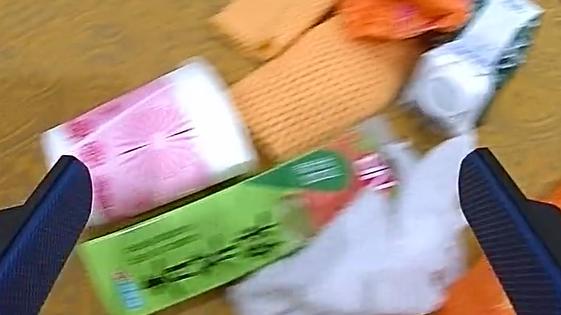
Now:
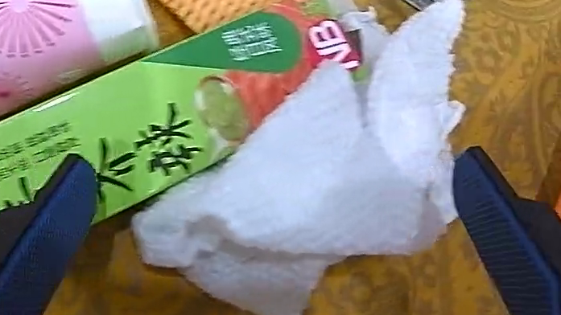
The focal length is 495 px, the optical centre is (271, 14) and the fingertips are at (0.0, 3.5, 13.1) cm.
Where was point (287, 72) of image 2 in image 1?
[342, 192]
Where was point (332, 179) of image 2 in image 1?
[372, 261]
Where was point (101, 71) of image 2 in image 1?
[213, 189]
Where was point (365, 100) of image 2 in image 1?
[395, 212]
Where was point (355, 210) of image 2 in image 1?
[386, 285]
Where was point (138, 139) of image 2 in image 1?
[238, 236]
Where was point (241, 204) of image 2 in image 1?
[308, 280]
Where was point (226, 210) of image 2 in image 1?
[299, 284]
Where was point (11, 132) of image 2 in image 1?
[149, 230]
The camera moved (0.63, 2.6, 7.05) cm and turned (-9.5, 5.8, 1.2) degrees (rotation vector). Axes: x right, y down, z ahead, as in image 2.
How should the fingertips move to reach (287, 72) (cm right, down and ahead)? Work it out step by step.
In image 1: (342, 192)
Lens distortion: too large to triangulate
Depth by eye ≈ 16.2 cm
Right of the camera = (x − centre x) × depth ÷ focal length = (287 − 271) × 16.2 ÷ 495 = 0.5 cm
Down from the camera = (y − centre y) × depth ÷ focal length = (72 − 14) × 16.2 ÷ 495 = 1.9 cm
From the fingertips = (right, down, depth) − fingertips = (0.5, 1.9, 16.2) − (0.0, 3.5, 13.1) = (0.5, -1.6, 3.1) cm
Would closing now pinch that exact spot? no
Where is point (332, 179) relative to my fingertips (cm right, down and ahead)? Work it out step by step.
In image 1: (372, 261)
Lens distortion: too large to triangulate
Depth by eye ≈ 13.1 cm
Right of the camera ≈ 1.7 cm
Down from the camera ≈ 4.6 cm
From the fingertips = (right, down, depth) − fingertips = (1.7, 4.6, 13.1) − (0.0, 3.5, 13.1) = (1.7, 1.1, 0.0) cm
Would closing now pinch that exact spot? maybe
